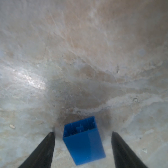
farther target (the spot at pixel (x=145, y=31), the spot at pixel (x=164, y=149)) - the spot at pixel (x=164, y=149)
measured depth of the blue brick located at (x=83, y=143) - 0.085 m
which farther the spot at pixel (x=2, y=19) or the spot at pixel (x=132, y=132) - the spot at pixel (x=132, y=132)
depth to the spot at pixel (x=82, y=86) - 0.082 m
